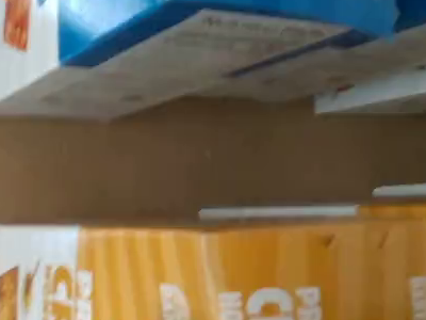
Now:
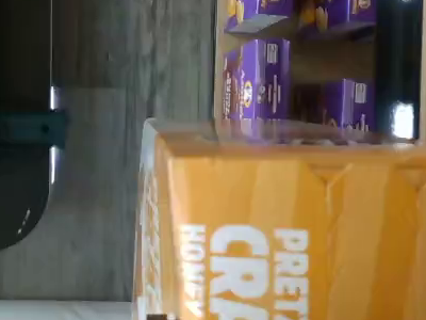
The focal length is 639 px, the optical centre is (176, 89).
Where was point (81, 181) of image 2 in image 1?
out of view
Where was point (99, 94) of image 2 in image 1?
out of view
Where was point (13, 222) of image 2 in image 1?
out of view
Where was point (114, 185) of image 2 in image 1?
out of view
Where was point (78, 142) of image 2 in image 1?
out of view
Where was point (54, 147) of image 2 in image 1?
out of view
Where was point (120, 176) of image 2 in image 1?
out of view
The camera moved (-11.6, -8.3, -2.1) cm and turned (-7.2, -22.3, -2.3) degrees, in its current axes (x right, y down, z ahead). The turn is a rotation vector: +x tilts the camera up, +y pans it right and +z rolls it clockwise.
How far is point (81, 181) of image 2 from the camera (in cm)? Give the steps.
Same point in image 1: out of view, so can't triangulate
Estimated depth ≈ 105.2 cm
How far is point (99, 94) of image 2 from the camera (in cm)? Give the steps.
Same point in image 1: out of view, so can't triangulate
Estimated depth ≈ 106.2 cm
